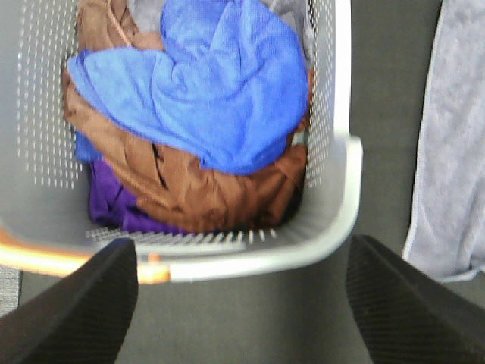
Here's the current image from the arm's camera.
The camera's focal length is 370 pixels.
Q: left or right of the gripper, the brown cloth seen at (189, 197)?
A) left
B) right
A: A)
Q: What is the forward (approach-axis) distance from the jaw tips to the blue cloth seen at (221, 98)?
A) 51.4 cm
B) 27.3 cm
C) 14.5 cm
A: B)
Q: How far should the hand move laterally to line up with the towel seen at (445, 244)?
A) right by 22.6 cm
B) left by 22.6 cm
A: A)
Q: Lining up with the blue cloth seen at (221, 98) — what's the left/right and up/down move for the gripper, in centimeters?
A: Left by 1.5 cm, up by 0.2 cm
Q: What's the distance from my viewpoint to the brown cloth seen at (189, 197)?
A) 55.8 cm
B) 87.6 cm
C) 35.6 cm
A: C)
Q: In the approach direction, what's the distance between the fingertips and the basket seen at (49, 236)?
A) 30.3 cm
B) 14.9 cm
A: B)
